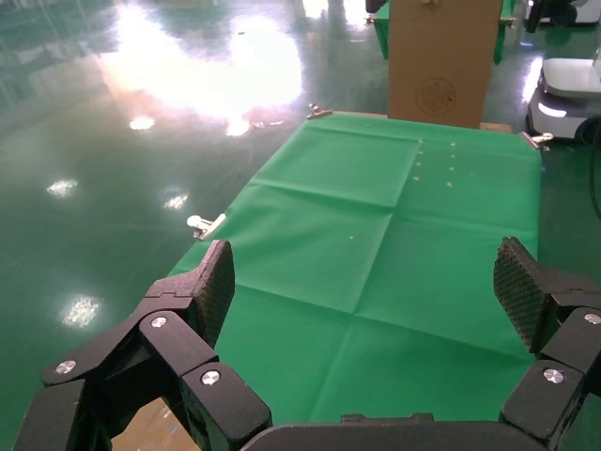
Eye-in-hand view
1. Which one is less deep in the scene, the green-covered work table at 390,216 or point 414,406? Tell me briefly.
Of the green-covered work table at 390,216 and point 414,406, the shallower in depth is point 414,406.
